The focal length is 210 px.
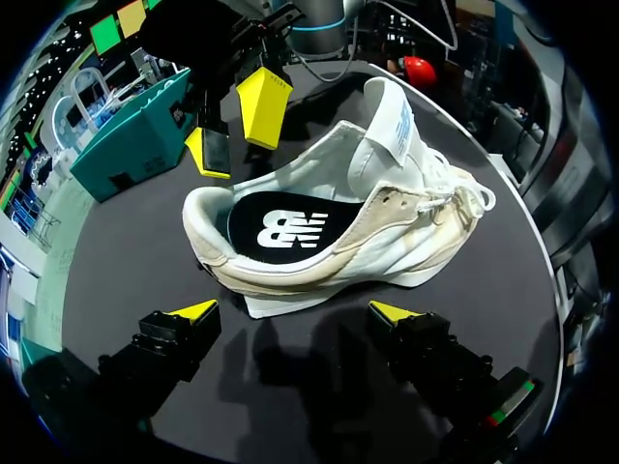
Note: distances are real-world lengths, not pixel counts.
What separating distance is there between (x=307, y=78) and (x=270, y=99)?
583 mm

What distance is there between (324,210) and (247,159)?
0.200 m

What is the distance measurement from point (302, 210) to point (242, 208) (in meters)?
0.046

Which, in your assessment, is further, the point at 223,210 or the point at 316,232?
the point at 316,232

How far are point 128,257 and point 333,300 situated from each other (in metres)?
0.309

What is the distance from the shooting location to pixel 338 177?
0.509 feet

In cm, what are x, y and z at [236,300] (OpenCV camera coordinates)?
(-6.6, 7.0, 19.1)

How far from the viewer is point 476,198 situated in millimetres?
129

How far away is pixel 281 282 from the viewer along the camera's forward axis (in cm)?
11.6

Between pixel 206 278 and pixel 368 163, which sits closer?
pixel 368 163

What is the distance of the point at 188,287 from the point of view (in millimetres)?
202

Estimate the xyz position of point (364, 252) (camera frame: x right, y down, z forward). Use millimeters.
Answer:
(36, 13, 113)

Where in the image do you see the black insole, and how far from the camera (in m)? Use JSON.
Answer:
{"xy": [286, 229], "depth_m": 0.146}

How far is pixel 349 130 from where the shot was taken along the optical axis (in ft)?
0.397

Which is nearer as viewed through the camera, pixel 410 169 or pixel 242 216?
pixel 410 169

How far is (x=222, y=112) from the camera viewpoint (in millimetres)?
435

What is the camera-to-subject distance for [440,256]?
14.6 cm

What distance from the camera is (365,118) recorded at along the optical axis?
0.338 m
